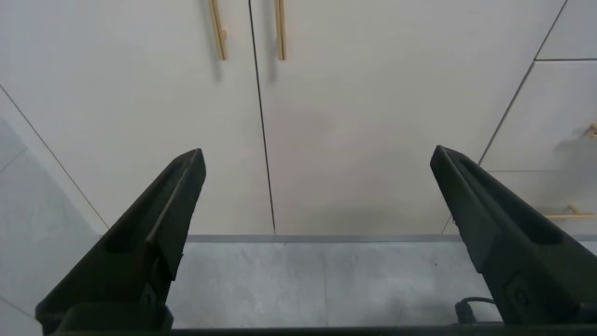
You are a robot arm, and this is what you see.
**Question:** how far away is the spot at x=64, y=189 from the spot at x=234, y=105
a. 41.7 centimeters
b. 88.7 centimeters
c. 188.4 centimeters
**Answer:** a. 41.7 centimeters

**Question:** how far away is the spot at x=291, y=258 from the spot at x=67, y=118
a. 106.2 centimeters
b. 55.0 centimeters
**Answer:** b. 55.0 centimeters

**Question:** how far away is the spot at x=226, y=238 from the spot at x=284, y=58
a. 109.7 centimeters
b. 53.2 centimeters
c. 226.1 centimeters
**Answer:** b. 53.2 centimeters

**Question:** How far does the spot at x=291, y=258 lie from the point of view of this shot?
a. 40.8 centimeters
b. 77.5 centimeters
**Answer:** b. 77.5 centimeters

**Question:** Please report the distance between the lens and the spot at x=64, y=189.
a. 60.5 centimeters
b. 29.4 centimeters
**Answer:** a. 60.5 centimeters

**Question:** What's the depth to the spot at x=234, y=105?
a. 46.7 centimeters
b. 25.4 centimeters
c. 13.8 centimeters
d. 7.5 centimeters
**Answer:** a. 46.7 centimeters

